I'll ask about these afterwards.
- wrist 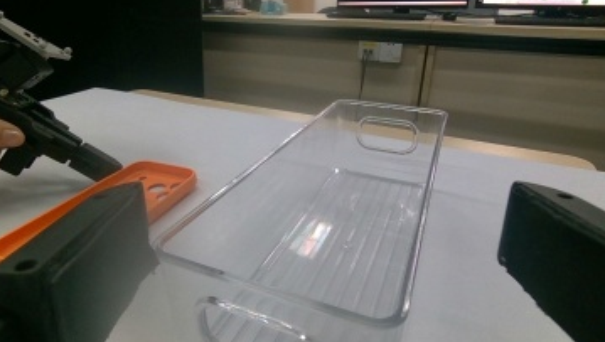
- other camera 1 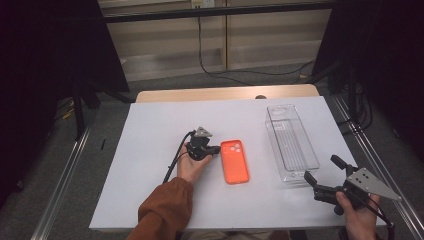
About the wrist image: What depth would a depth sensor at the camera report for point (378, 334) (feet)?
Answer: 0.4 ft.
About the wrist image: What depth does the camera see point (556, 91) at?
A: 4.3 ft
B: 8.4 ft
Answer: A
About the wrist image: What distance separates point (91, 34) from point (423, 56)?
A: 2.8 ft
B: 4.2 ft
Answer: B
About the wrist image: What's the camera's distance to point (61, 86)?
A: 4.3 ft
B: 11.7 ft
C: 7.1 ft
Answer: A
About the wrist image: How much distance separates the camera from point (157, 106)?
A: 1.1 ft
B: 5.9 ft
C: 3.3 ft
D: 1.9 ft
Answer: D
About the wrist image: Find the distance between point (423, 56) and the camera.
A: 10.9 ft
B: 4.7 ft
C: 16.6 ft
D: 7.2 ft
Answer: B
